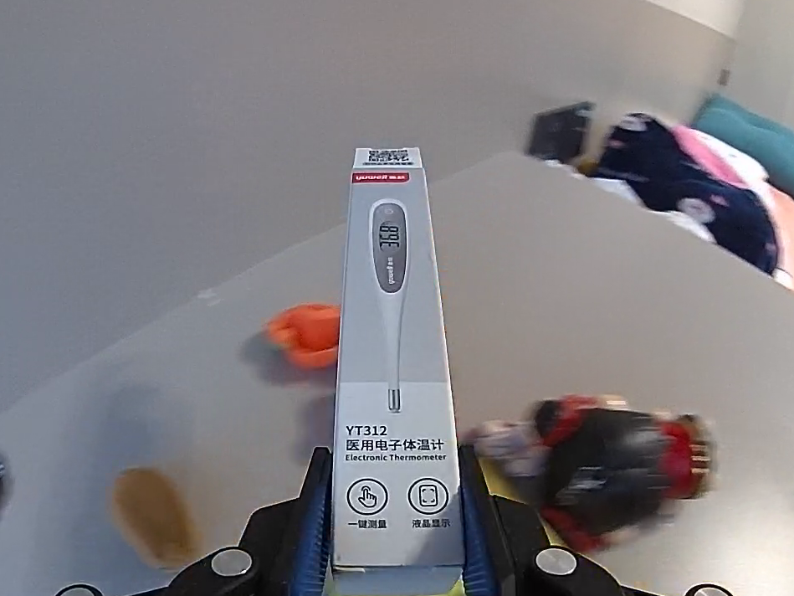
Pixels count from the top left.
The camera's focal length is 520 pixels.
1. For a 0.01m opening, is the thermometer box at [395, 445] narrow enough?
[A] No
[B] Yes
A
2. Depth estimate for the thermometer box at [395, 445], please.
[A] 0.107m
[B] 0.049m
A
